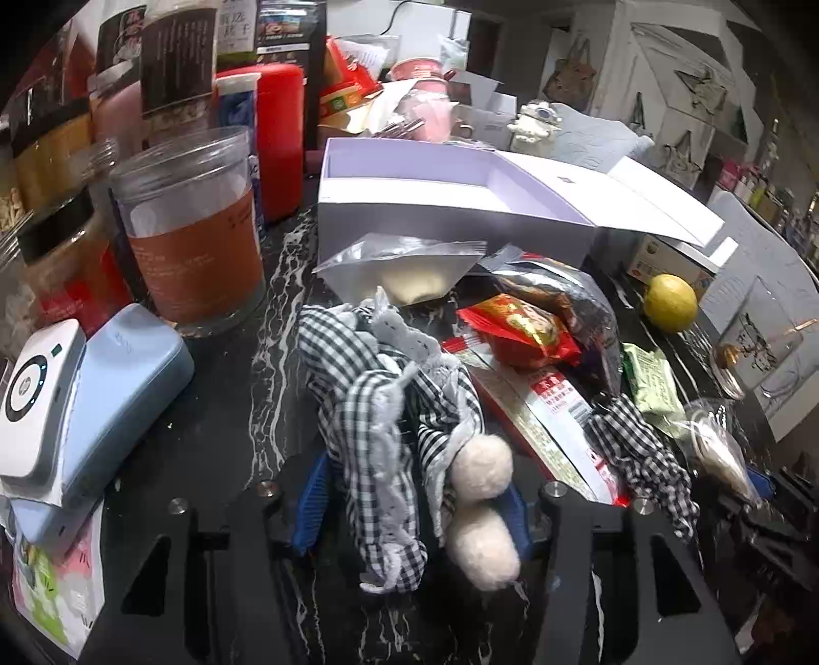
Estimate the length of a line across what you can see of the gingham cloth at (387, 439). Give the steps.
Real size ≈ 5.3 cm
Edges: (329, 455), (480, 414)
Apparent size = √((480 - 329)² + (455 - 414)²) = 156 px
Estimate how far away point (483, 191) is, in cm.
37.8
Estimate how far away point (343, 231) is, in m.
0.191
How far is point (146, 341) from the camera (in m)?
0.122
